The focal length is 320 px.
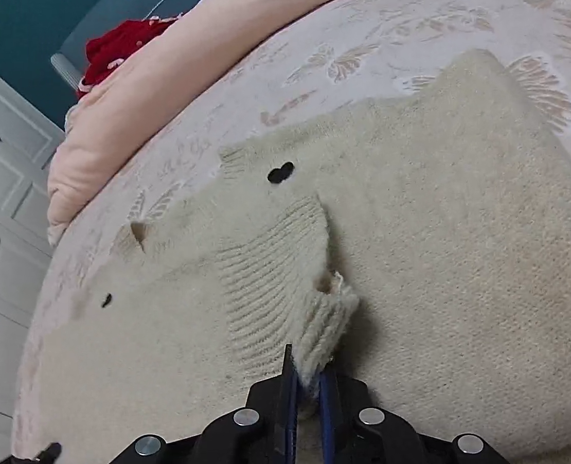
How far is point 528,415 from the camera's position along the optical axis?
67mm

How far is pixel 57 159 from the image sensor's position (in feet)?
2.551

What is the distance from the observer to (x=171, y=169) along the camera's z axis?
40.9 centimetres

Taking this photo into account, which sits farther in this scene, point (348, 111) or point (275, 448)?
point (348, 111)

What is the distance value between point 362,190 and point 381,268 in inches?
2.14

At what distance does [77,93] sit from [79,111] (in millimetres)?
97

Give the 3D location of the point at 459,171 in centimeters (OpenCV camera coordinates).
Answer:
(7.5, -2.9, 12.3)

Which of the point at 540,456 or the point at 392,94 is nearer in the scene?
the point at 540,456

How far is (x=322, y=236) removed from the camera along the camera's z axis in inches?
6.50

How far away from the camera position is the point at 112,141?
2.102 ft

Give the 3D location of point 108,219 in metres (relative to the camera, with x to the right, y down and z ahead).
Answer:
(-0.311, -0.031, 0.501)

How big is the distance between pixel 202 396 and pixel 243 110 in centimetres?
32.8

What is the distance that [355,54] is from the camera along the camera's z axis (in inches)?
11.87

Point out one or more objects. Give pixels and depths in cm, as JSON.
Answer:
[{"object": "fuzzy cream knit sweater", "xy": [463, 240], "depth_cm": 11.3}]

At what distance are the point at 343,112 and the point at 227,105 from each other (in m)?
0.256

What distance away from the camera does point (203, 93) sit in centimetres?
60.0

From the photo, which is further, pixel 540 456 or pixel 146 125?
pixel 146 125

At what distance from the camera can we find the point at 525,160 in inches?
3.79
